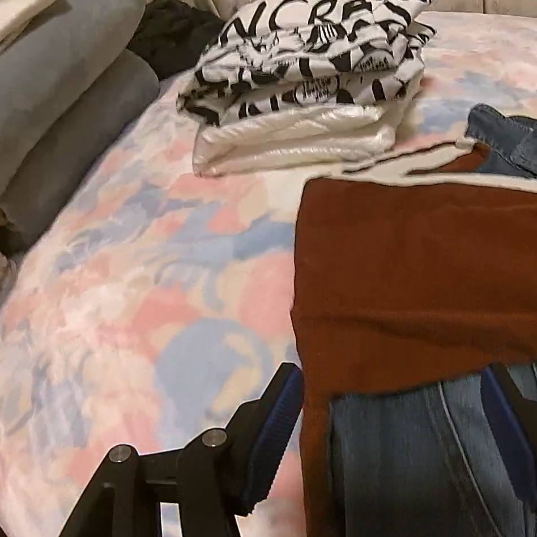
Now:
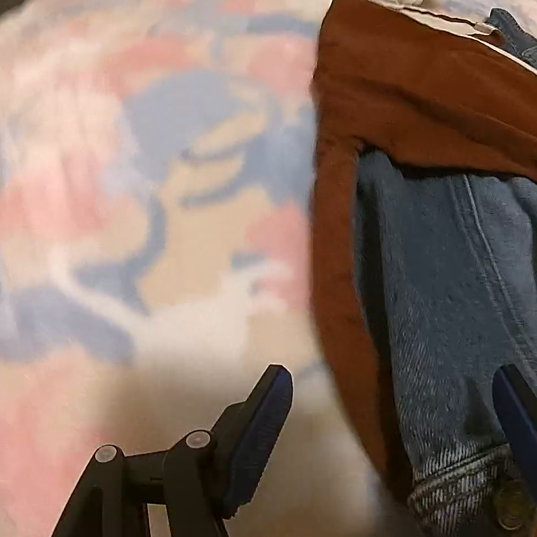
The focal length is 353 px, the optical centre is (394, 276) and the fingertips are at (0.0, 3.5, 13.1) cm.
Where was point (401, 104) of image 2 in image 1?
[367, 330]
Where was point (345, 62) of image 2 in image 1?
[312, 293]
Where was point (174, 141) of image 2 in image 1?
[197, 401]
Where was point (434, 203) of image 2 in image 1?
[411, 419]
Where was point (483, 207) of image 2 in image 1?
[458, 414]
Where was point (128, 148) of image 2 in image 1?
[169, 410]
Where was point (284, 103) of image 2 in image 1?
[273, 349]
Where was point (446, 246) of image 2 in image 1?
[422, 461]
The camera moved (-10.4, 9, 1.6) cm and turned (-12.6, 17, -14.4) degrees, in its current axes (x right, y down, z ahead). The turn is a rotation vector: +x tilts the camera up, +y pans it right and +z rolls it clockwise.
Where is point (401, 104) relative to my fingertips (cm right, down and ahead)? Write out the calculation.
Same point in image 1: (367, 330)
Lens distortion: significant, but it mostly cancels in the depth
Corrected for the turn = (367, 330) rotated by (12.6, -17, 14.4) degrees = (253, 230)
Parallax in x = 253 − 401 = -148 px
Pixels from centre = 253 − 394 = -141 px
Depth = (focal length × move right − pixels from centre × move ahead) ÷ parallax = (353 × (-10.4) − (-141) × 1.6) ÷ (-148) = (-3671.2 − (-225.6)) ÷ (-148) = -3445.6 ÷ (-148) = 23.3 cm
Right of the camera ≈ 0.5 cm
Down from the camera ≈ -12.5 cm
Offset = (right, down, depth) − fingertips = (0.5, -12.5, 23.3) − (0.0, 3.5, 13.1) = (0.5, -16.0, 10.2) cm
Is that point where the fingertips would close? no
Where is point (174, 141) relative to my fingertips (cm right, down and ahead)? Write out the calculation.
Same point in image 1: (197, 401)
Lens distortion: too large to triangulate
Depth ≈ 18.2 cm
Right of the camera ≈ -14.1 cm
Down from the camera ≈ -8.7 cm
Offset = (right, down, depth) − fingertips = (-14.1, -8.7, 18.2) − (0.0, 3.5, 13.1) = (-14.1, -12.2, 5.1) cm
Is that point where the fingertips would close? no
